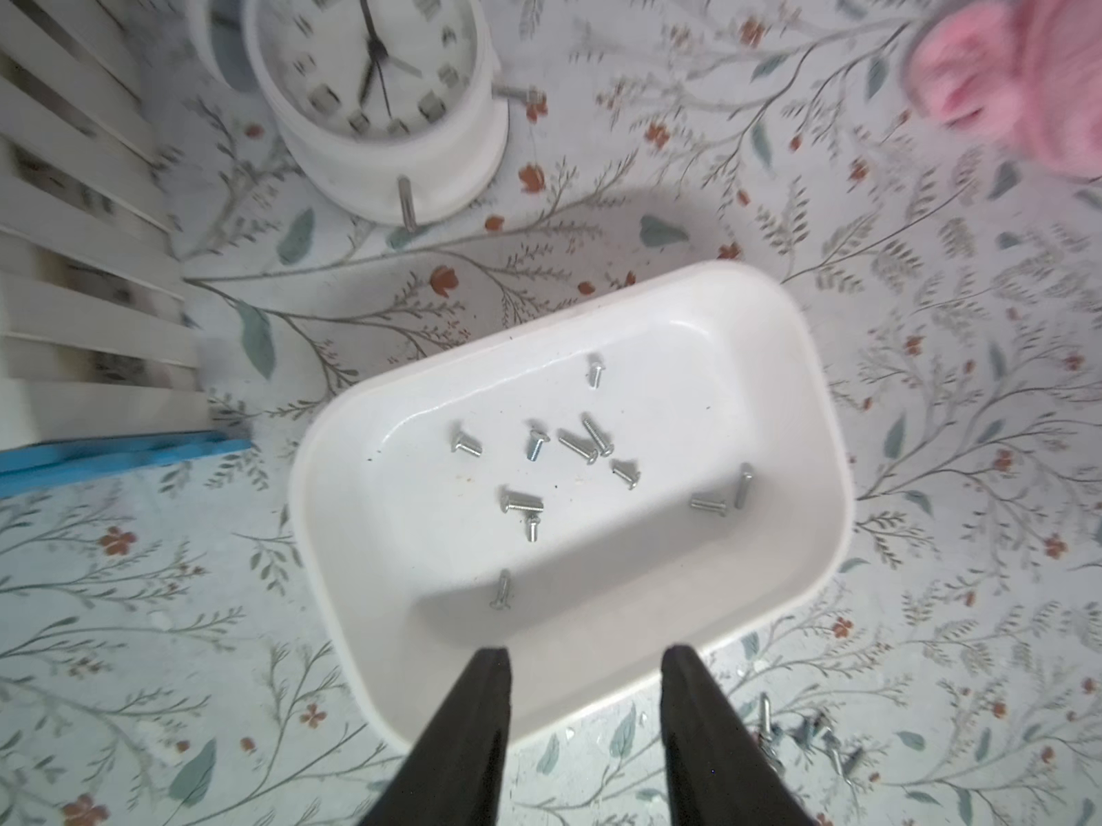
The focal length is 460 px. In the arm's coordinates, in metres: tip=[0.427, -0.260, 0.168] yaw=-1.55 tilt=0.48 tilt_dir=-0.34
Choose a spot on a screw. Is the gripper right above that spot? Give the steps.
Screw: pixel (563, 437)
Going straight down, the gripper lands at: (544, 503)
Error right in the picture ≈ 0.012 m
Error up in the picture ≈ 0.034 m
Picture right, in the arm's axes = (cos(yaw), sin(yaw)) = (cos(-1.55), sin(-1.55)) = (0.021, -1.000)
Picture up, in the arm's axes = (-sin(yaw), cos(yaw)) = (1.000, 0.021)
Move = error right · picture right + error up · picture up = 0.012 · (0.021, -1.000) + 0.034 · (1.000, 0.021) = (0.034, -0.011) m
New position = tip + move = (0.427, -0.260) + (0.034, -0.011) = (0.461, -0.271) m
Length of the move = √(0.034² + (-0.011)²) = 0.036 m
Lined up (within 0.02 m)? 0.036 ≥ 0.02, so no
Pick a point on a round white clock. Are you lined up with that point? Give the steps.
Round white clock: pixel (375, 76)
Going straight down, the gripper lands at: (544, 503)
Error right in the picture ≈ -0.076 m
Error up in the picture ≈ 0.193 m
Picture right, in the arm's axes = (cos(yaw), sin(yaw)) = (cos(-1.55), sin(-1.55)) = (0.021, -1.000)
Picture up, in the arm's axes = (-sin(yaw), cos(yaw)) = (1.000, 0.021)
Move = error right · picture right + error up · picture up = -0.076 · (0.021, -1.000) + 0.193 · (1.000, 0.021) = (0.191, 0.080) m
New position = tip + move = (0.427, -0.260) + (0.191, 0.080) = (0.618, -0.180) m
Length of the move = √(0.191² + 0.080²) = 0.207 m
Lined up (within 0.02 m)? 0.207 ≥ 0.02, so no
